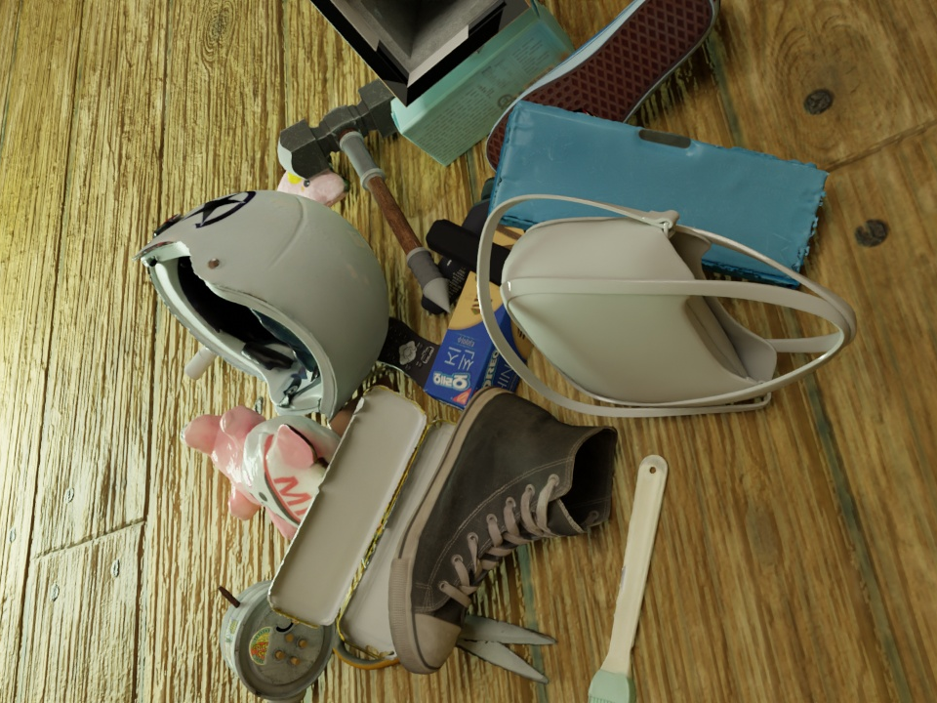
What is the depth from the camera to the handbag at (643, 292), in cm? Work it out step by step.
Opposite edges: (475, 280), (855, 332)
Physical size across the line of sight ≈ 25.5 cm
Size in the image = √((855 - 475)² + (332 - 280)²) = 384 px
Focal length ≈ 900 px
Distance = focal length · physical size / size in the image = 900 · 25.5 / 384 = 59.8 cm
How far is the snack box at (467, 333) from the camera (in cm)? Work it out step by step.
Opposite edges: (498, 287), (452, 407)
Physical size across the line of sight ≈ 11.3 cm
Size in the image = √((498 - 452)² + (407 - 287)²) = 129 px
Distance = focal length · physical size / size in the image = 900 · 11.3 / 129 = 78.8 cm
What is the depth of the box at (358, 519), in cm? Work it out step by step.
Opposite edges: (410, 399), (306, 625)
Physical size across the line of sight ≈ 21.0 cm
Size in the image = √((410 - 306)² + (625 - 399)²) = 249 px
Distance = focal length · physical size / size in the image = 900 · 21.0 / 249 = 75.9 cm
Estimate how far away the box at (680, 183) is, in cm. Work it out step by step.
Opposite edges: (499, 155), (816, 228)
Physical size across the line of sight ≈ 23.5 cm
Size in the image = √((816 - 499)² + (228 - 155)²) = 325 px
Distance = focal length · physical size / size in the image = 900 · 23.5 / 325 = 65.1 cm
